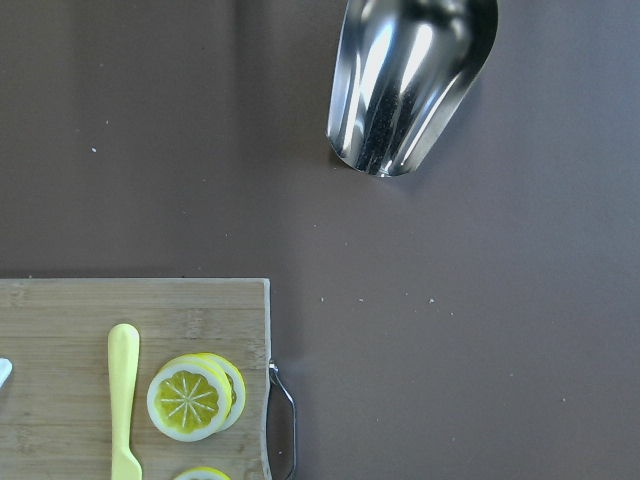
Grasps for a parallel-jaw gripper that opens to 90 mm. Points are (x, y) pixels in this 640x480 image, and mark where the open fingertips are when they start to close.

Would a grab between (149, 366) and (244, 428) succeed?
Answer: Yes

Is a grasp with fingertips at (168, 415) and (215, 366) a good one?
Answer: No

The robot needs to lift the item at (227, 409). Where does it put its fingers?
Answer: [[150, 357], [245, 433]]

